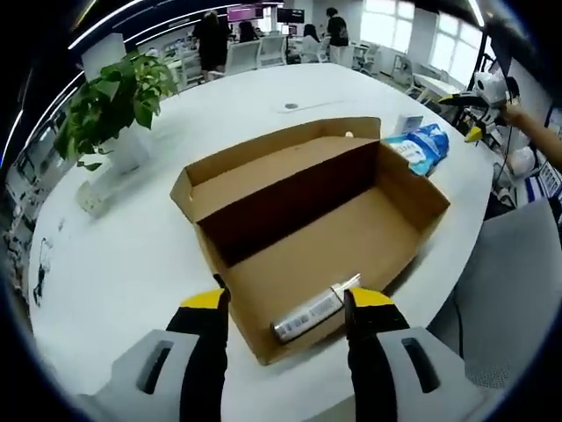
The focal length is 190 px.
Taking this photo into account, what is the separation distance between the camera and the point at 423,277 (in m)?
0.216

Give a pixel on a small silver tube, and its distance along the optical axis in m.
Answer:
[307, 314], 0.177 m

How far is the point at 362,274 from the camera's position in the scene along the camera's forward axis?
0.741 feet

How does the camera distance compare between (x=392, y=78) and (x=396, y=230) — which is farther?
(x=392, y=78)

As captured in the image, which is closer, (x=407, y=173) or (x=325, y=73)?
(x=407, y=173)

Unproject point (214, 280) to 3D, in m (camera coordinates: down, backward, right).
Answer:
(0.098, -0.225, -0.099)

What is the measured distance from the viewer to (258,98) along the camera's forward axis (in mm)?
545

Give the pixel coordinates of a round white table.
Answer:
(132,264)

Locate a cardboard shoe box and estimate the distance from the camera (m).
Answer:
(312,237), 0.259 m

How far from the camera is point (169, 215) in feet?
0.929

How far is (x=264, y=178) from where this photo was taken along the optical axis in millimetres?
221

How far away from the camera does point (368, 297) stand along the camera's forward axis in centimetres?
9.2

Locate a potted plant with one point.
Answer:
[110,101]

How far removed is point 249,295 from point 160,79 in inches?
20.76

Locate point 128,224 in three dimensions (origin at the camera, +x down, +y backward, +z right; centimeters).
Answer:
(3.2, -27.2, -32.2)

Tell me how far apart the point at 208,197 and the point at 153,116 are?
689mm

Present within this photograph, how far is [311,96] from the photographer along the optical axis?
0.549 meters

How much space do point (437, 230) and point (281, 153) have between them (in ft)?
1.078

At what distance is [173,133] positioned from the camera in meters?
0.447

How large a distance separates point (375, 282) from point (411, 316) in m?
0.083

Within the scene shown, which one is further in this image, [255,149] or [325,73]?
[325,73]
